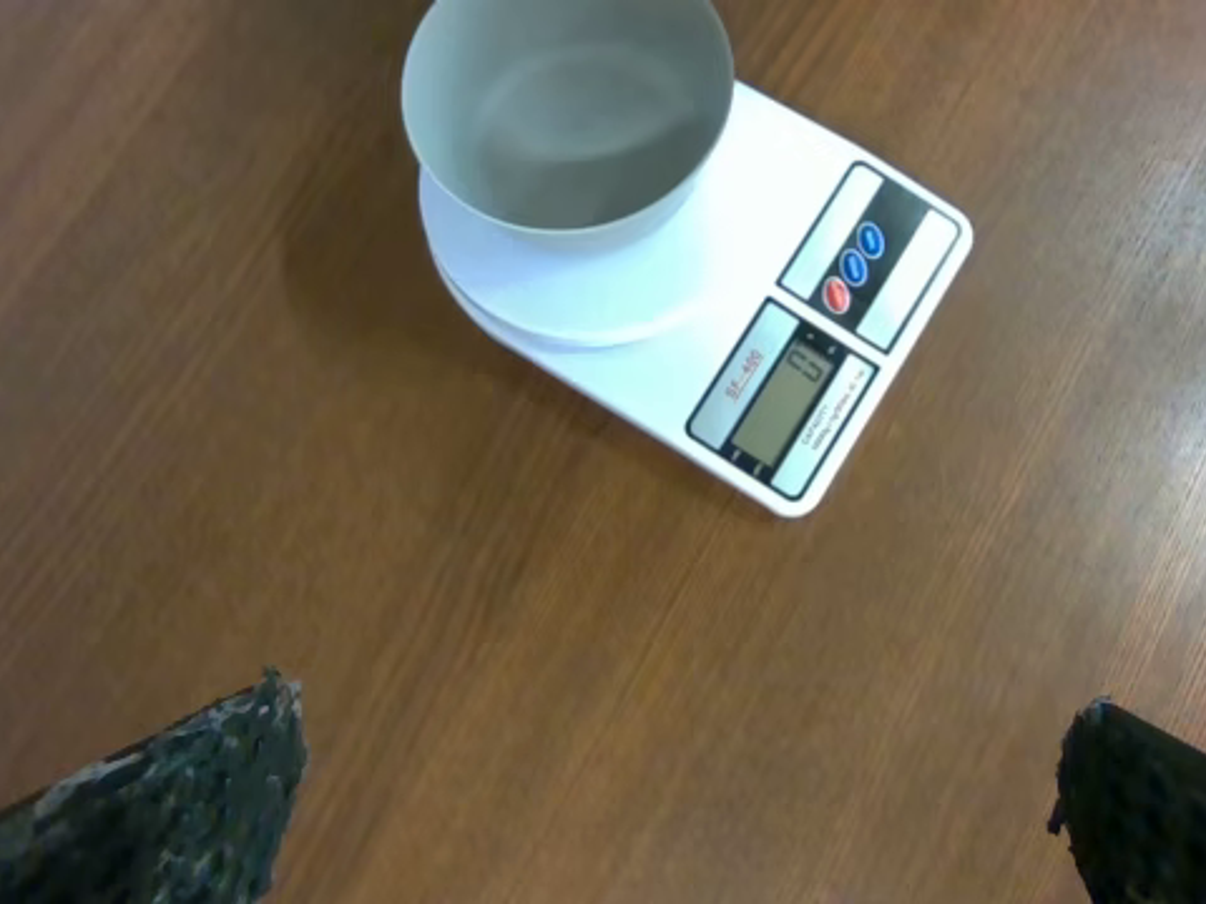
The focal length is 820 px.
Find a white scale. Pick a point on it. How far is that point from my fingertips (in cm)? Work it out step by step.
Where the fingertips would meet: at (686, 742), depth ≈ 9.5 cm
White scale: at (729, 327), depth ≈ 33.8 cm
Ahead = object depth - fingertip depth = 33.8 - 9.5 = 24.3 cm
Right of the fingertips ≈ 1.5 cm
Down from the fingertips ≈ -8.6 cm
Distance = √(ahead² + right² + down²) = √(24.3² + 1.5² + (-8.6)²) = 25.8 cm
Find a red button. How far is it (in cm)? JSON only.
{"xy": [835, 292], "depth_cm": 34.3}
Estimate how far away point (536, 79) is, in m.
0.338
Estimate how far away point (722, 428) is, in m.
0.332
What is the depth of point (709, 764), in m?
0.327
